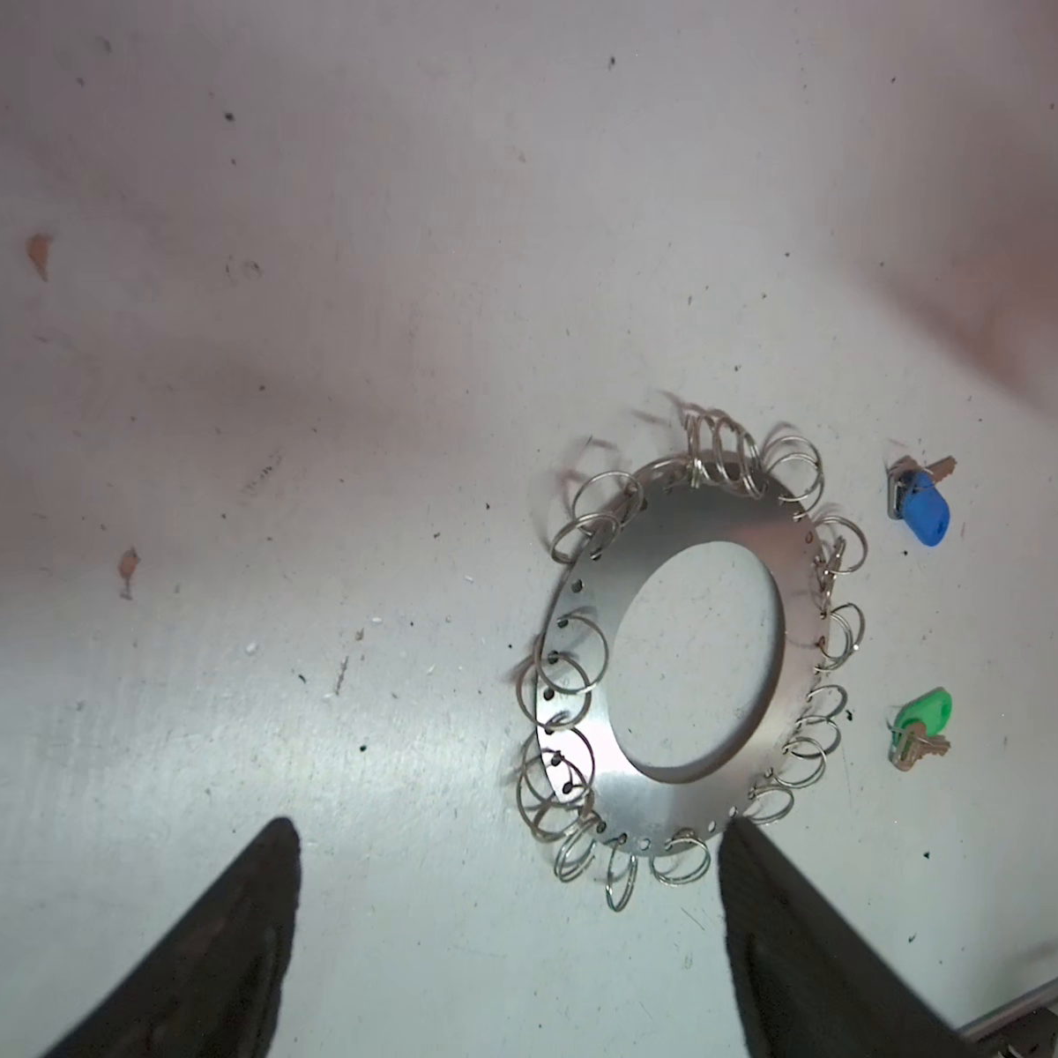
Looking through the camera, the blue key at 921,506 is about 27.0 cm away.
